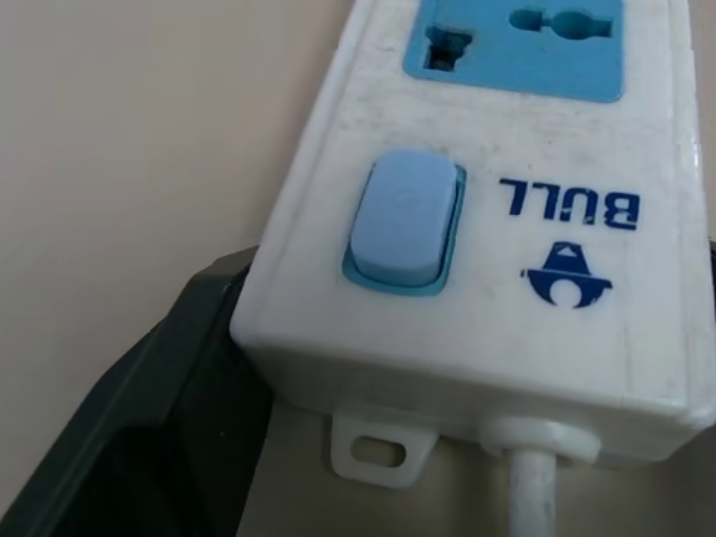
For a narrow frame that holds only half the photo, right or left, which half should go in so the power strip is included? Right.
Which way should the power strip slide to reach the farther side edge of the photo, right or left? Left.
